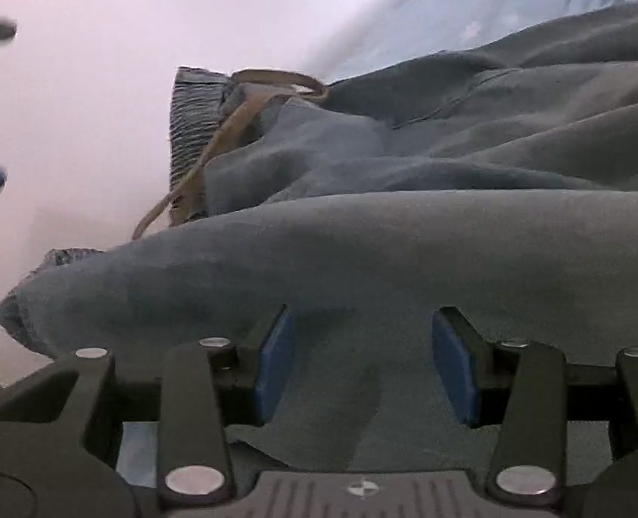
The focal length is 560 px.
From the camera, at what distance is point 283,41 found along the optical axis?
1166mm

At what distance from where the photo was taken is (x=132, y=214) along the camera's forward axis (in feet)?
3.205

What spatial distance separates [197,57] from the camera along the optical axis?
3.395ft

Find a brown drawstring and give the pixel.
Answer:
[210,155]

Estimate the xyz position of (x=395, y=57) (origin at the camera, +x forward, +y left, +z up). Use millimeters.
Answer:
(586, -82, 218)

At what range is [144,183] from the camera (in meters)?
0.987

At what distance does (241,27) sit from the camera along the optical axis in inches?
43.03

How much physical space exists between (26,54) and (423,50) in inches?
25.99

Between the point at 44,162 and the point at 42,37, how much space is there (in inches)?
8.34

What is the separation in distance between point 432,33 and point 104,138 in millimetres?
612

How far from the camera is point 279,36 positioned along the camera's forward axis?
115.6 cm

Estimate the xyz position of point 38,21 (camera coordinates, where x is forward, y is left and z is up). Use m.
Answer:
(0.815, 0.483, 0.381)

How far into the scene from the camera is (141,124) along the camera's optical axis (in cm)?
97.1

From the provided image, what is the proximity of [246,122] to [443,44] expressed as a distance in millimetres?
248

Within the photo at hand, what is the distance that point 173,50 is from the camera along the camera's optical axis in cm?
99.6
